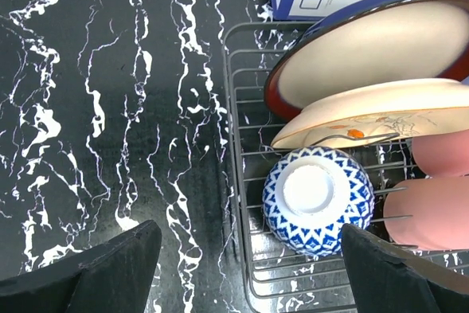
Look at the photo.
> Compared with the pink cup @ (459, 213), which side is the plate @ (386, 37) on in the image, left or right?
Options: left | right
left
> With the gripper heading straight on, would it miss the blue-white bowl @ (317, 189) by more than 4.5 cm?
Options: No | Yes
Yes
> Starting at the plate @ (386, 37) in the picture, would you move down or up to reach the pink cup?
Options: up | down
down
